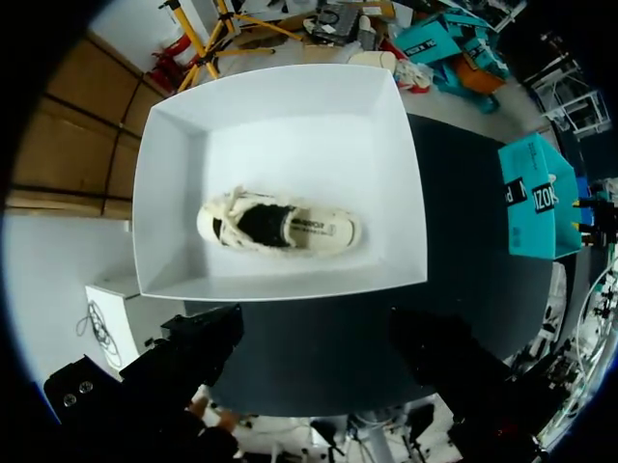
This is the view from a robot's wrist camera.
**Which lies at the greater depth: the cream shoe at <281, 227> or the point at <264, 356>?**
point at <264, 356>

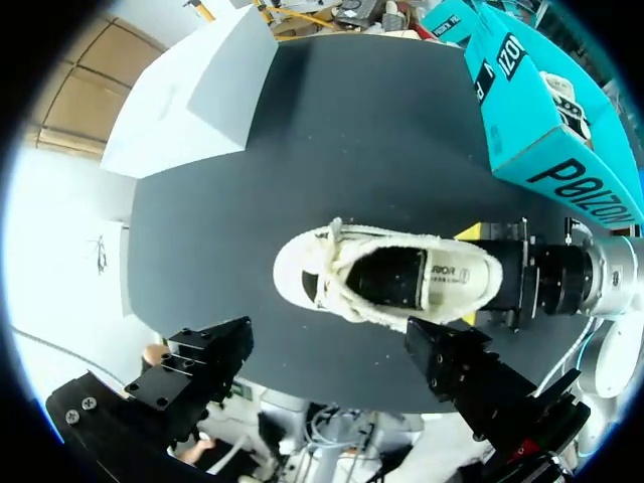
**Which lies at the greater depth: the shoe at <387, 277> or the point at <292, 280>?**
point at <292, 280>

